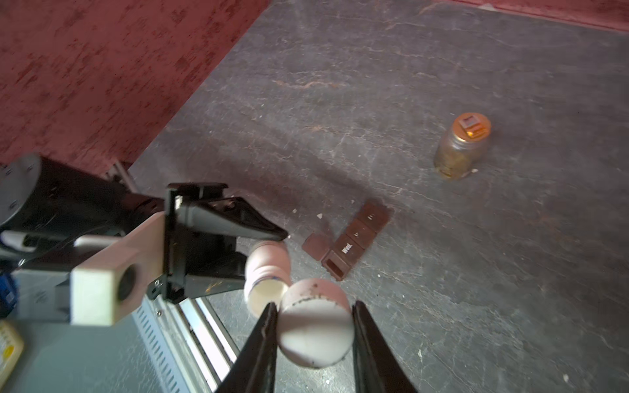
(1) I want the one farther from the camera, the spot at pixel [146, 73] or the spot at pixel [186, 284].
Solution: spot at pixel [146, 73]
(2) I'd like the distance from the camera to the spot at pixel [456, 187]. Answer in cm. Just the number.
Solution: 32.6
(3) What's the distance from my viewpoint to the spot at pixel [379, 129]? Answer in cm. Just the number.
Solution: 39.7
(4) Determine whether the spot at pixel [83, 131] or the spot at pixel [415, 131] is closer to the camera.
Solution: spot at pixel [415, 131]
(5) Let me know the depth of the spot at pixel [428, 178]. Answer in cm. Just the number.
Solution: 34.3
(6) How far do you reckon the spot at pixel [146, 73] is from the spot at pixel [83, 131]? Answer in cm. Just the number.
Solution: 20.0
